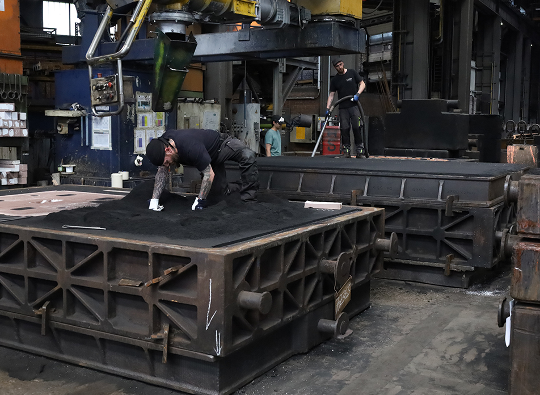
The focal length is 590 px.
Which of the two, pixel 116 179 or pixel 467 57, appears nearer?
pixel 116 179

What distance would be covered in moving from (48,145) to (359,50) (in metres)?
7.16

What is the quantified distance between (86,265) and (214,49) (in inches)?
184

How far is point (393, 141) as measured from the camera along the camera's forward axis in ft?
33.6

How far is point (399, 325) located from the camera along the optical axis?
494 centimetres

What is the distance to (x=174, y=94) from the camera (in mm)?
5083

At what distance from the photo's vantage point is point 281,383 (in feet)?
12.3

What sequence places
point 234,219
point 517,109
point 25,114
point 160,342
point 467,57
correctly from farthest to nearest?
point 517,109, point 467,57, point 25,114, point 234,219, point 160,342

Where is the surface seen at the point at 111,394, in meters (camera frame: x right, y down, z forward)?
(-0.95, 1.18, 3.55)

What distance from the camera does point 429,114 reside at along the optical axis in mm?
9835

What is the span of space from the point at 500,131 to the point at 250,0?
26.8 feet

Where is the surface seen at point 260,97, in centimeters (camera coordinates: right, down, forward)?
(-26, -258, 1515)

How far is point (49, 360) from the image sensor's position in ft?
13.4

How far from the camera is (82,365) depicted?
391cm

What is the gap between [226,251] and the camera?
329 cm

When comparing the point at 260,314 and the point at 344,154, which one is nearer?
the point at 260,314

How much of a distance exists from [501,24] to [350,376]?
872 inches

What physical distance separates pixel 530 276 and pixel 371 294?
3242 mm

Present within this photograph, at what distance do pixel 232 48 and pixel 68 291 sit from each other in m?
4.60

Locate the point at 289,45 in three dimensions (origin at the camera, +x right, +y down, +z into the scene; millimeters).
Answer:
(232, -1803, 6970)

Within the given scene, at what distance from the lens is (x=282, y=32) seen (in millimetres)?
7027

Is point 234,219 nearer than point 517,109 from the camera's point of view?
Yes

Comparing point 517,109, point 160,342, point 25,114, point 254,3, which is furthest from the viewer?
point 517,109
